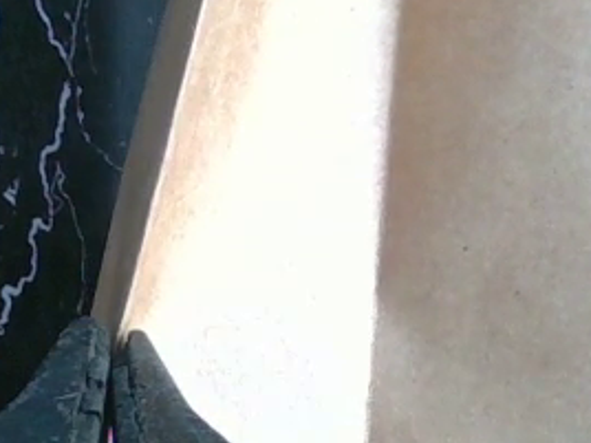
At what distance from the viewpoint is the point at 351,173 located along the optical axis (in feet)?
0.646

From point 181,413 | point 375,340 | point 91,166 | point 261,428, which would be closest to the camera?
point 181,413

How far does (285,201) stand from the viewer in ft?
0.591

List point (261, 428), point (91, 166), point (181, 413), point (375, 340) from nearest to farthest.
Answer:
1. point (181, 413)
2. point (261, 428)
3. point (375, 340)
4. point (91, 166)

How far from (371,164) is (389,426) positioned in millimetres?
55

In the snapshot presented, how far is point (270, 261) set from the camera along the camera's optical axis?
178 millimetres

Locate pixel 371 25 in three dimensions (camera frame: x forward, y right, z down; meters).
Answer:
(0.202, 0.015, -0.040)

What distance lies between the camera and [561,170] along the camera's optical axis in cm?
20.7

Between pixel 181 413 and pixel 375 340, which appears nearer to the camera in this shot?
pixel 181 413

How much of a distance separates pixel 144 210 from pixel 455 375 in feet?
0.303

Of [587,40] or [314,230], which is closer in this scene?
[314,230]

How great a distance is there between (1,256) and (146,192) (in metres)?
0.098

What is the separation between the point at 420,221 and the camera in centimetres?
20.5

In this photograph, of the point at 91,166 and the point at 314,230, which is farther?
the point at 91,166

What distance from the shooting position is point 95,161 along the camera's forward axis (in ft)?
0.805

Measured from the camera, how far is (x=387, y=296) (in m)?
0.205

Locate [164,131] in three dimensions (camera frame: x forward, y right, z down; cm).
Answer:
(14.1, -2.0, -1.3)

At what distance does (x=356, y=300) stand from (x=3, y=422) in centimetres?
11.3

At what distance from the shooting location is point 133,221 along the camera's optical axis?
139 mm

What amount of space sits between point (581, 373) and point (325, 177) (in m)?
0.066

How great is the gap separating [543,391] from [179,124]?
4.07 inches

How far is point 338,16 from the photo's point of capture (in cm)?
19.2

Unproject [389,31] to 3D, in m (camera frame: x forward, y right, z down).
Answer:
(0.205, 0.019, -0.039)
